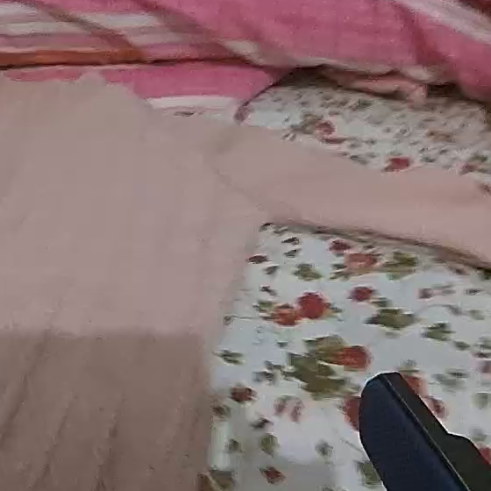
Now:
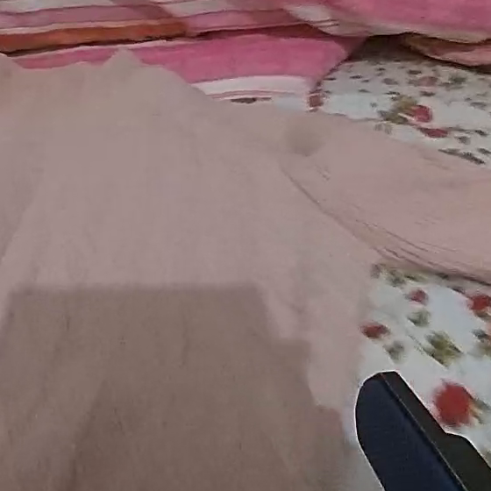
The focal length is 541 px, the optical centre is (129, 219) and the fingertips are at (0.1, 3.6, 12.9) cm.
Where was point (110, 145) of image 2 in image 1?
[78, 140]
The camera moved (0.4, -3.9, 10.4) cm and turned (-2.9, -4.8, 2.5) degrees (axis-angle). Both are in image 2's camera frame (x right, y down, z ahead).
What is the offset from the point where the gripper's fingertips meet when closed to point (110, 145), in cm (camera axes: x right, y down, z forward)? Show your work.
Match in image 1: (78, 140)
Lens distortion: small
Corrected for the turn = (78, 140) rotated by (2.9, 4.8, -2.5) degrees = (119, 114)
Parallax in y = 114 - 145 = -31 px
Pixels from centre = 114 - 219 = -105 px
Depth = (focal length · move down - pixels from centre · move ahead) / parallax = (541 · (-3.9) - (-105) · 10.4) / (-31) = (-2109.9 - (-1092)) / (-31) = -1017.9 / (-31) = 32.8 cm
Right of the camera = (x - centre x) · depth / focal length = (110 - 129) · 32.8 / 541 = -1.2 cm
Down from the camera = (y - centre y) · depth / focal length = (145 - 219) · 32.8 / 541 = -4.5 cm
From the fingertips = (right, down, depth) - fingertips = (-1.2, -4.5, 32.8) - (0.1, 3.6, 12.9) = (-1.3, -8.1, 19.9) cm
Between the fingers? no
